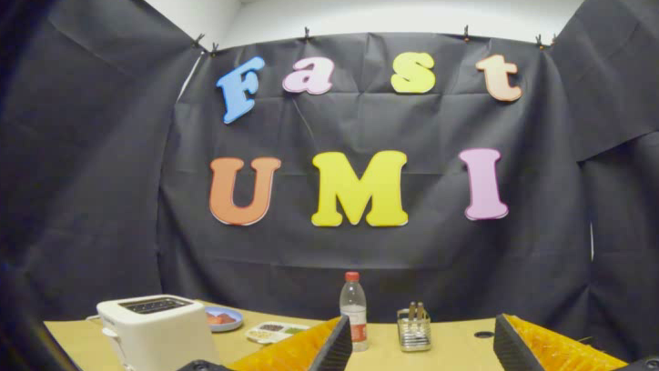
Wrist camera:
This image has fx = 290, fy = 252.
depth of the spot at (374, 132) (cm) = 112.4
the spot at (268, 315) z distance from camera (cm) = 92.0
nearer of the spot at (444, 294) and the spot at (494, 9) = spot at (444, 294)
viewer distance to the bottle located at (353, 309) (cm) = 61.6
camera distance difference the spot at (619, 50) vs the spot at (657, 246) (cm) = 11.3
